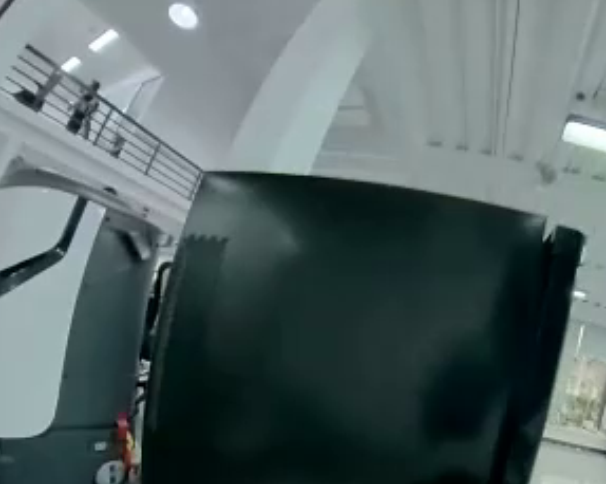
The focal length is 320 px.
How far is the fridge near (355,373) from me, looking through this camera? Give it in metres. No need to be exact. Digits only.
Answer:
0.24
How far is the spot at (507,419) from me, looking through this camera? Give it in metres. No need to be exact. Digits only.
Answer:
0.18
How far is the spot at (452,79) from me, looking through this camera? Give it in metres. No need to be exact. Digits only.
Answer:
2.10
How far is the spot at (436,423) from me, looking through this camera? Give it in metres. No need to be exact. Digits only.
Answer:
0.20
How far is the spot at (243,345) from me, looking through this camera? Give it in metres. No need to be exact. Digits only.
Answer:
0.30
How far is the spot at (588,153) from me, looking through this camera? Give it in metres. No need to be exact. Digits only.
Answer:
1.88
